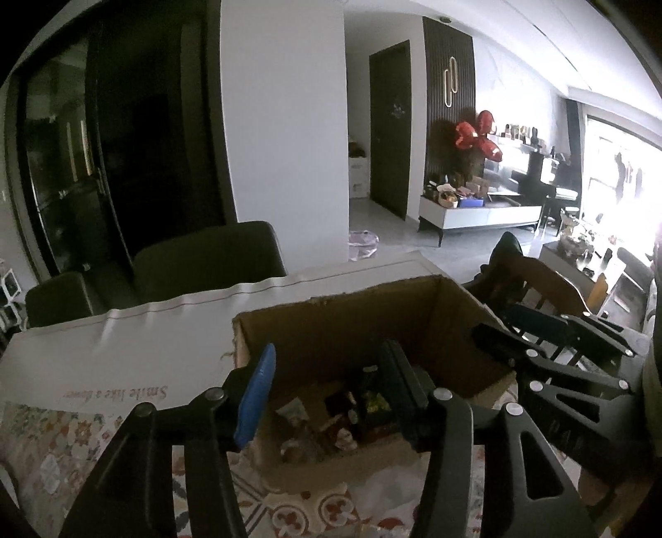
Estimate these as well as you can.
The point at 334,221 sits 1.4 m from the camera.
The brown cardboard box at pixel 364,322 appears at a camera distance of 0.3 m.
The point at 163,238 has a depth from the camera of 1.2 m.
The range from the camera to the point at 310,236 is 1.4 m.
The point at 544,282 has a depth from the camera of 0.4 m.
